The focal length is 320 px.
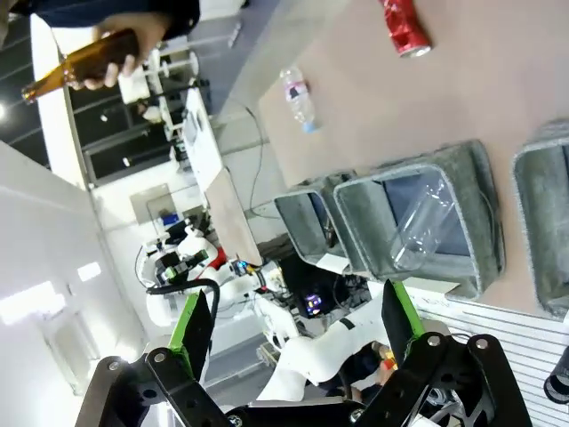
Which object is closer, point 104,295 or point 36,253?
point 36,253

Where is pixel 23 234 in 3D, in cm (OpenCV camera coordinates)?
(-224.9, 12.9, 215.3)

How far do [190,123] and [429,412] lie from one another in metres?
2.37

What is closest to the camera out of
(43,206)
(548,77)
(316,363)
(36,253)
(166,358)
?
(166,358)

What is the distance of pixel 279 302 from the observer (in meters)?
2.12

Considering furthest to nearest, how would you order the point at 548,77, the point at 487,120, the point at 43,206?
the point at 43,206 → the point at 487,120 → the point at 548,77

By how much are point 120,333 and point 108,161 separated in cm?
298.9

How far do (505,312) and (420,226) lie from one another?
31.2 centimetres

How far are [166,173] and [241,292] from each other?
428.6 centimetres

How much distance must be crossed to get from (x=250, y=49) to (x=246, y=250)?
80.83 inches

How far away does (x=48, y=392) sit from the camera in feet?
5.18

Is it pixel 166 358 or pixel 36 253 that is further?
pixel 36 253

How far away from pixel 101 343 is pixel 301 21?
11.987 ft

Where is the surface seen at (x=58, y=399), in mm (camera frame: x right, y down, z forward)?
(-1614, 1285, 1647)

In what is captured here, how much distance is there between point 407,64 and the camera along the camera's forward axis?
467 mm

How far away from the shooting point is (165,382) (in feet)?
0.28

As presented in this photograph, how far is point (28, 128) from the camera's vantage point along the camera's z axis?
3.88 m

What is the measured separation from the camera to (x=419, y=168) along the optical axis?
40.7cm

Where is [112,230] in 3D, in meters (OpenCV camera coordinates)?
(-3.034, 0.201, 5.179)

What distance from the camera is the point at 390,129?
1.869 feet

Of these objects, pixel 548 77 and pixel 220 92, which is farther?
pixel 220 92

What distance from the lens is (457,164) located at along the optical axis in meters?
0.39

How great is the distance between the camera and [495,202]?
1.350 feet
